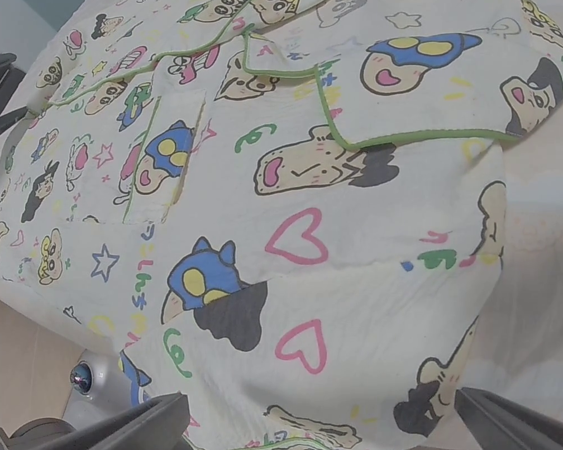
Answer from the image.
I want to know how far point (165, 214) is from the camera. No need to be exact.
Around 16 cm.
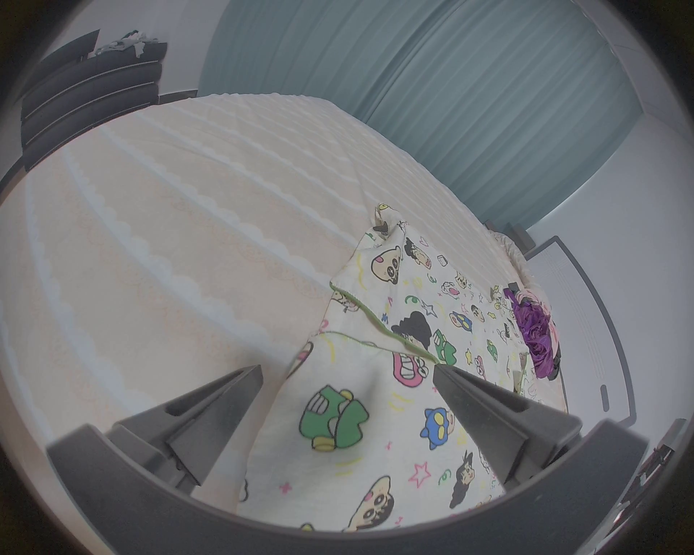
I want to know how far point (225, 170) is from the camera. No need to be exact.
Around 19 cm.
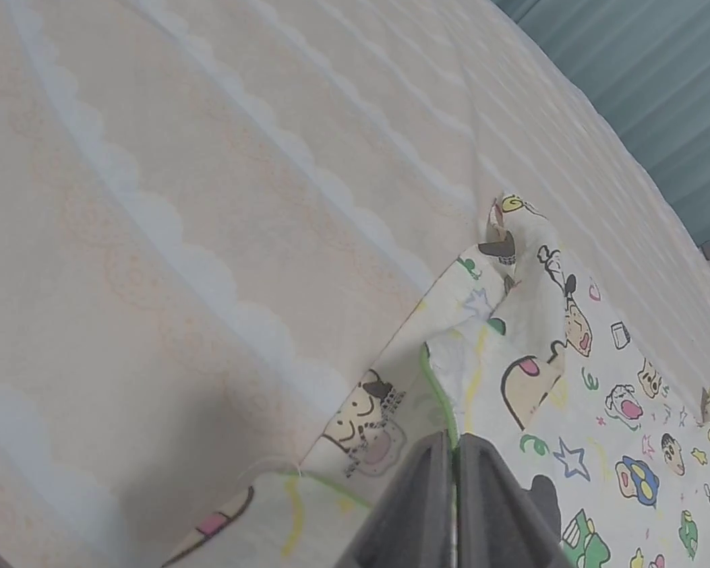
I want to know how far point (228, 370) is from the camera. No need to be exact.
Around 12 cm.
